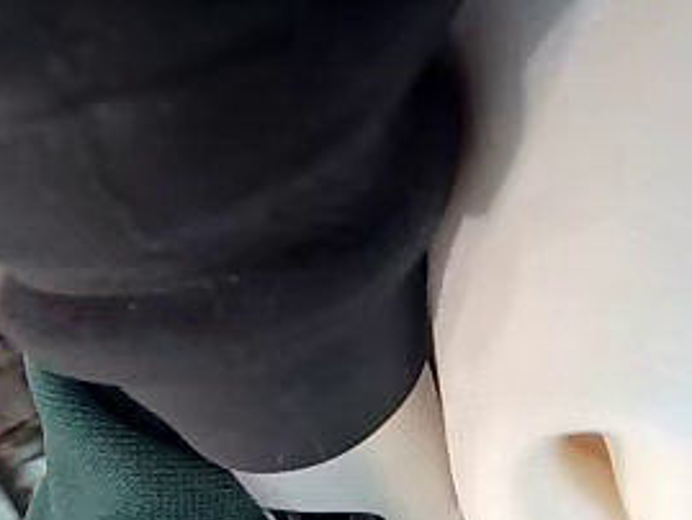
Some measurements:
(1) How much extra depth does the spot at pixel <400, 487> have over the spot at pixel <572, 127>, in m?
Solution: 0.024 m
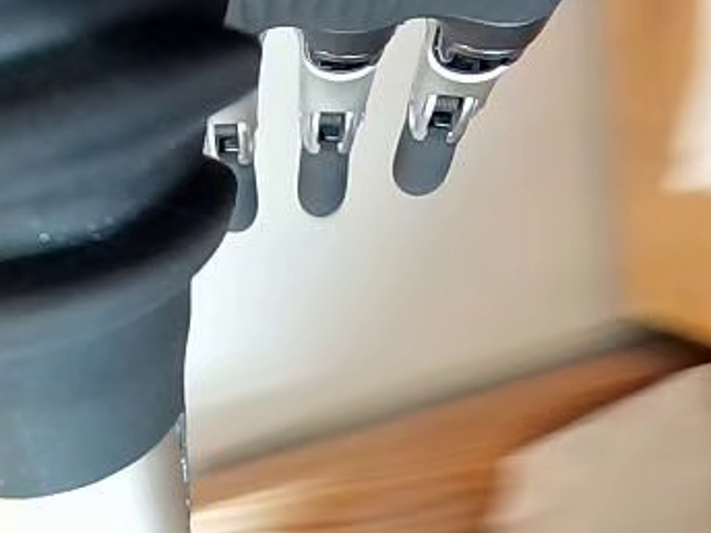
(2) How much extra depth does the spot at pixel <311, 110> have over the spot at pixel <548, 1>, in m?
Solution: 0.054 m
